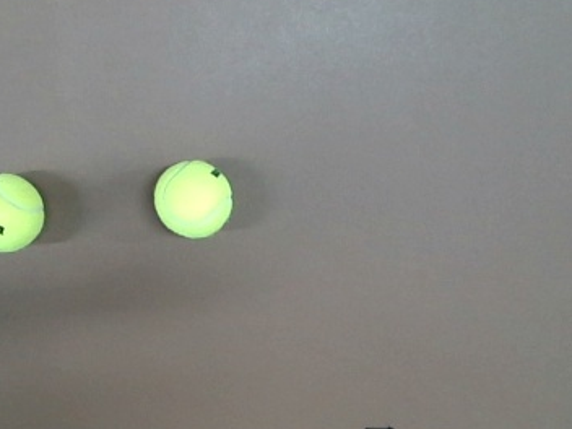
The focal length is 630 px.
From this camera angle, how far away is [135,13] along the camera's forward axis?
0.54 metres

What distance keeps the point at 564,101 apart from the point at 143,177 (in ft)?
1.29

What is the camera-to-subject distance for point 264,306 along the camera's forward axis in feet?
1.99

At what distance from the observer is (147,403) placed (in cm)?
61.1

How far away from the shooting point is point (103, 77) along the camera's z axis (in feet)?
1.80

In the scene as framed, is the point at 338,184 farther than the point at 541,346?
No

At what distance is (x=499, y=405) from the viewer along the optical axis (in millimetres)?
658

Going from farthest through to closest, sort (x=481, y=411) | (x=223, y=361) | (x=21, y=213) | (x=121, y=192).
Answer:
(x=481, y=411) → (x=223, y=361) → (x=121, y=192) → (x=21, y=213)

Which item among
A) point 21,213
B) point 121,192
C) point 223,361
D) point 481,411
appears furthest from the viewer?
point 481,411

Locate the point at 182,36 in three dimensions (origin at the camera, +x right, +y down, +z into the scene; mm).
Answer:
(-92, -158, 550)

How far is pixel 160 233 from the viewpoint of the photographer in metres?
0.58

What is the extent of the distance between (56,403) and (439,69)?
0.48 metres

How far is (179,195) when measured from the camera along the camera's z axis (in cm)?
52.0

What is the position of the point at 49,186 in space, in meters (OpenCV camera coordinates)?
(-0.218, -0.026, 0.560)

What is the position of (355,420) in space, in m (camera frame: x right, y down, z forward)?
(0.068, 0.207, 0.642)

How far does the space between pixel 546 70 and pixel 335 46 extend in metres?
0.20

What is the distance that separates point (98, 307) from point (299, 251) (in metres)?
0.20

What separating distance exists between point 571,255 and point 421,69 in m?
0.23

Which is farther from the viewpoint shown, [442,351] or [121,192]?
[442,351]

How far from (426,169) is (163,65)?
26.0 centimetres

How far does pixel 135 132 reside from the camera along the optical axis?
22.06 inches

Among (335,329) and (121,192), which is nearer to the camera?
(121,192)

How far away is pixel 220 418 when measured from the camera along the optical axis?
624 millimetres
